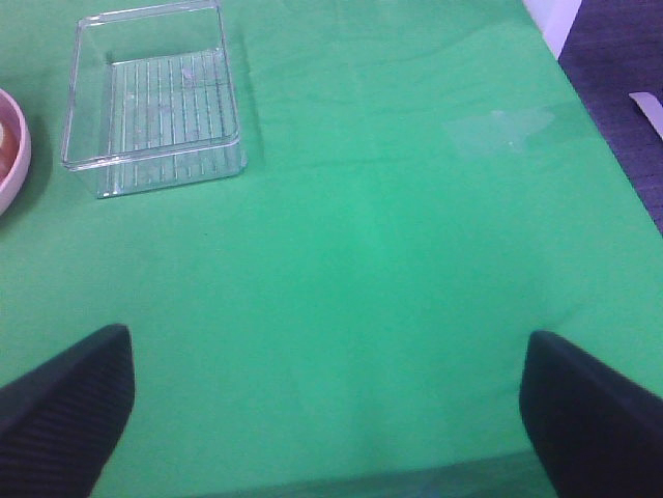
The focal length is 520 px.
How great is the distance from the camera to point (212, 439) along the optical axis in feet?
1.026

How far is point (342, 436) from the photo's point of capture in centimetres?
31.1

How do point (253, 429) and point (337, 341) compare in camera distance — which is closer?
point (253, 429)

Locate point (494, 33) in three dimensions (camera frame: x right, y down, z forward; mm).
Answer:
(165, -199, 529)

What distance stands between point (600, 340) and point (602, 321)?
0.015m

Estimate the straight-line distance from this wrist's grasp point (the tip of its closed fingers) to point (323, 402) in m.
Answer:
0.216

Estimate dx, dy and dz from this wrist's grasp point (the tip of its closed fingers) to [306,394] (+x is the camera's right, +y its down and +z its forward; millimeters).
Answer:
(-16, 71, 205)

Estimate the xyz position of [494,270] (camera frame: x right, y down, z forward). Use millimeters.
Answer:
(117, 28, 372)

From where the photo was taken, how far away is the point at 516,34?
1.728ft

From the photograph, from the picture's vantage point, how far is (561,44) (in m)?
0.549

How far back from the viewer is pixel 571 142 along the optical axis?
1.448 ft

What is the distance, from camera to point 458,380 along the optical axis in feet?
1.077

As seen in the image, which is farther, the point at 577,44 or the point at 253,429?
the point at 577,44

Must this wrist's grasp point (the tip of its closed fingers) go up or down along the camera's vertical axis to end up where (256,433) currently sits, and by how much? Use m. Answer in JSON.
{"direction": "down", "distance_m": 0.090}

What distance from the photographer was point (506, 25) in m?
0.536

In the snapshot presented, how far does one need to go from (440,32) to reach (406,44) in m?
0.040

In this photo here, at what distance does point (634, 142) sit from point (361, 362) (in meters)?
1.224

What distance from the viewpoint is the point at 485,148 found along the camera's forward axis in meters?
0.440

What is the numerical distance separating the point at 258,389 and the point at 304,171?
0.598 ft

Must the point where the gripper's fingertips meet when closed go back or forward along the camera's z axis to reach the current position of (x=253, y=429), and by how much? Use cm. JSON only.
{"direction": "forward", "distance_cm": 19.5}

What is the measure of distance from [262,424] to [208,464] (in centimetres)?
3.7

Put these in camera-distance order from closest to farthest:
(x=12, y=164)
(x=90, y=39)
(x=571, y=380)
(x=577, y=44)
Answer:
(x=571, y=380)
(x=12, y=164)
(x=90, y=39)
(x=577, y=44)

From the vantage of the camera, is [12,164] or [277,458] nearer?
[277,458]

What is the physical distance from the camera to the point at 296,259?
0.382 meters

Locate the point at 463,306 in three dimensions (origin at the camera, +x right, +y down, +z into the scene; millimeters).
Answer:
(91, 52, 357)

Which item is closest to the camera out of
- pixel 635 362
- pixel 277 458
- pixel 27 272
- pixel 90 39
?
pixel 277 458

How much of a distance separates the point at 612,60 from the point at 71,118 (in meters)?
1.470
